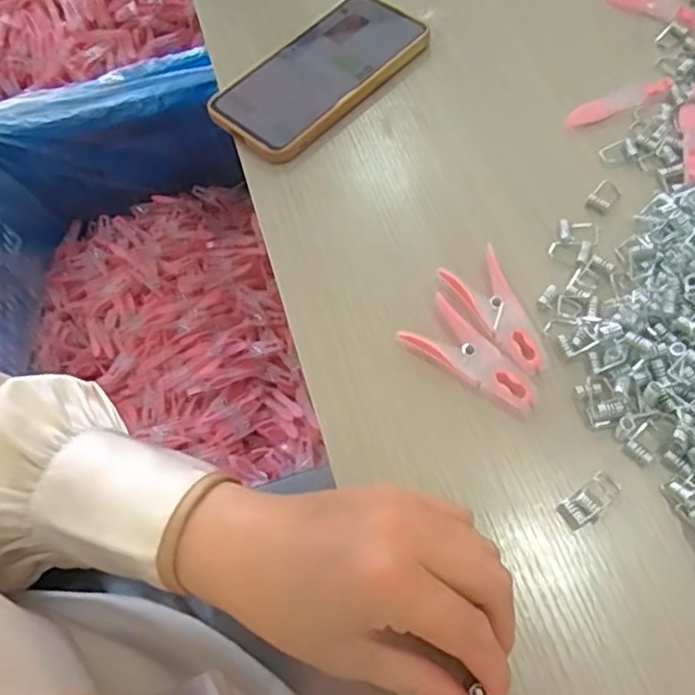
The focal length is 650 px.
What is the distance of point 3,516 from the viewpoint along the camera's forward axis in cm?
30.6

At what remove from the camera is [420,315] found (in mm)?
359

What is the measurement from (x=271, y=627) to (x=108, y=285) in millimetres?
827

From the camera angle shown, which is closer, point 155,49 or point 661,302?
point 661,302

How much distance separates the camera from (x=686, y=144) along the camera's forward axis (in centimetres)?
39.2

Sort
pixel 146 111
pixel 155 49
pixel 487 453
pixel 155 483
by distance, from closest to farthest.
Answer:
pixel 155 483 < pixel 487 453 < pixel 146 111 < pixel 155 49

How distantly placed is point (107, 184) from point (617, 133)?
85.2 cm

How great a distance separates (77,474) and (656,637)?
275mm

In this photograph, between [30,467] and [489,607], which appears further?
[30,467]

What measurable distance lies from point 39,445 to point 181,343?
62.9cm

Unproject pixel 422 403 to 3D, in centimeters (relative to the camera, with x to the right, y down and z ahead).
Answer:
(4.0, 2.9, 34.4)

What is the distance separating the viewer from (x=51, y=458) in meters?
0.314

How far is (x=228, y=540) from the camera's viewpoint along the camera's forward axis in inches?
10.74

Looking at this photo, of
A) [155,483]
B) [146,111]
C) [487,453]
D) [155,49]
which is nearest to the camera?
[155,483]

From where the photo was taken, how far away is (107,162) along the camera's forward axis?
1.015 m

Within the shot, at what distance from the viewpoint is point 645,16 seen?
0.454 metres

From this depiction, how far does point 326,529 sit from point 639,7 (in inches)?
17.28

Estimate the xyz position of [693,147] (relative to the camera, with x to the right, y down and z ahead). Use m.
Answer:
(0.214, -0.124, 0.387)

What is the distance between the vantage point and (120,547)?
28.5cm

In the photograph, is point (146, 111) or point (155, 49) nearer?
point (146, 111)

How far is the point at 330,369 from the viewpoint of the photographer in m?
0.355

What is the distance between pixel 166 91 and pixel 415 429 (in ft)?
2.587

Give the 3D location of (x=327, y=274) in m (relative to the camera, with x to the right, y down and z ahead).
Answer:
(-0.011, -0.044, 0.390)
